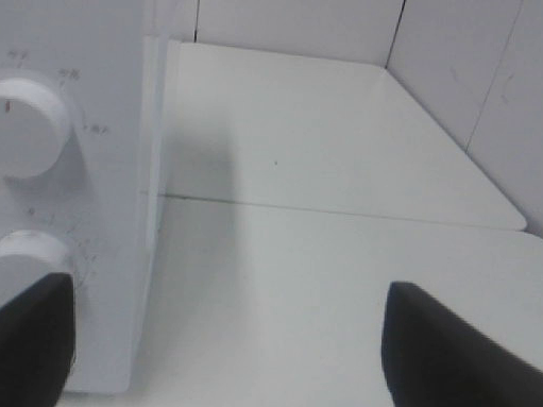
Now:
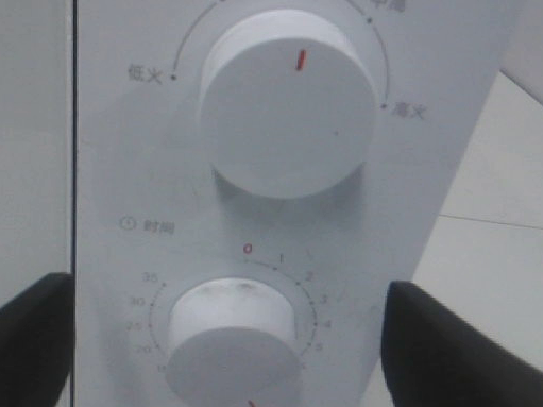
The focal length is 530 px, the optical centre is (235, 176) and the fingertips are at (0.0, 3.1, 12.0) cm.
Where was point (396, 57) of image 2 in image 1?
[83, 101]
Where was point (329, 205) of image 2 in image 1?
[72, 186]
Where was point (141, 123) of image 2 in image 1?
out of view
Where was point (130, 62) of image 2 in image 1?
out of view
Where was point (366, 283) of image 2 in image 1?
[110, 231]
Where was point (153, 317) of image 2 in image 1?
out of view
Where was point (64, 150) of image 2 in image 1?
out of view
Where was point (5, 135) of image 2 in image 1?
out of view
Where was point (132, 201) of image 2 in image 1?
out of view
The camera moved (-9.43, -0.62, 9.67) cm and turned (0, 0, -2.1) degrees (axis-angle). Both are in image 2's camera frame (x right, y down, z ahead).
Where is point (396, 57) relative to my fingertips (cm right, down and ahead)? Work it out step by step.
Same point in image 1: (83, 101)
Lens distortion: small
Without the rotation = (83, 101) rotated by (0, 0, 2.1) degrees = (86, 95)
Disparity in x = 86 − 396 = -310 px
Pixels from centre = 86 − 235 = -149 px
Depth = (focal length × move right − pixels from centre × move ahead) / disparity = (530 × (-9.43) − (-149) × 9.67) / (-310) = (-4997.9 − (-1440.83)) / (-310) = -3557.07 / (-310) = 11.5 cm
Right of the camera = (x − centre x) × depth / focal length = (396 − 235) × 11.5 / 530 = 3.5 cm
Down from the camera = (y − centre y) × depth / focal length = (57 − 176) × 11.5 / 530 = -2.6 cm
From the fingertips = (right, down, depth) − fingertips = (3.5, -2.6, 11.5) − (0.0, 3.1, 12.0) = (3.5, -5.7, -0.5) cm
Between the fingers? no
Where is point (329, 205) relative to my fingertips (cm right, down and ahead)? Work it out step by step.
Same point in image 1: (72, 186)
Lens distortion: small
Without the rotation = (72, 186) rotated by (0, 0, 2.1) degrees = (72, 180)
Disparity in x = 72 − 329 = -257 px
Pixels from centre = 72 − 235 = -163 px
Depth = (focal length × move right − pixels from centre × move ahead) / disparity = (530 × (-9.43) − (-163) × 9.67) / (-257) = (-4997.9 − (-1576.21)) / (-257) = -3421.69 / (-257) = 13.3 cm
Right of the camera = (x − centre x) × depth / focal length = (329 − 235) × 13.3 / 530 = 2.4 cm
Down from the camera = (y − centre y) × depth / focal length = (205 − 176) × 13.3 / 530 = 0.7 cm
From the fingertips = (right, down, depth) − fingertips = (2.4, 0.7, 13.3) − (0.0, 3.1, 12.0) = (2.4, -2.4, 1.3) cm
Between the fingers? no
